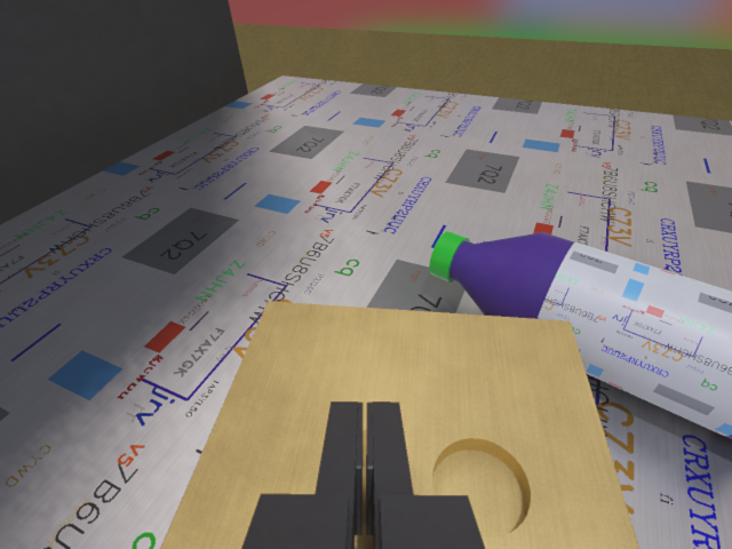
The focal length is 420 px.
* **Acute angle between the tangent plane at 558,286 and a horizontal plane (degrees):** 39°
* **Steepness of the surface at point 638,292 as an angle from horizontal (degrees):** 19°
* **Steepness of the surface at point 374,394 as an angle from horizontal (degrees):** 0°
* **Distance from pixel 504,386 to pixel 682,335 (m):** 0.084 meters
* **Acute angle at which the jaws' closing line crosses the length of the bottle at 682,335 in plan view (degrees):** 36°
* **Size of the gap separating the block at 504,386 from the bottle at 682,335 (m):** 0.005 meters
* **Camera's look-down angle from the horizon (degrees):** 41°
